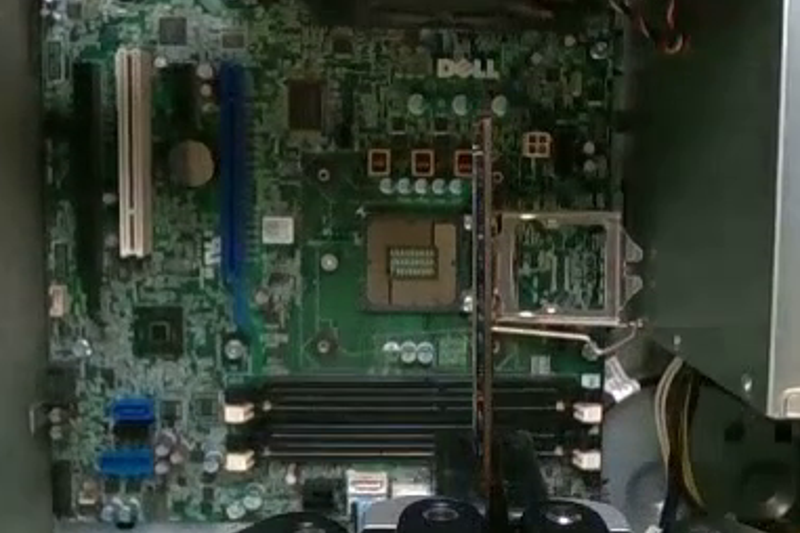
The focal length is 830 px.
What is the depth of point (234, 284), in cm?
35.9
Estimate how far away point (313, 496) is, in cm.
35.9
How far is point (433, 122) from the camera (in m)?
0.358
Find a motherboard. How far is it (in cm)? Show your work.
Location: (261, 164)
Edge pixels: (46, 243), (626, 248)
Apparent span = √((626 - 46)² + (248 - 243)²) = 580 px
Physical span ≈ 24.7 cm
Distance from the camera = focal length · physical span / apparent span = 830 · 24.7 / 580 = 35.3 cm
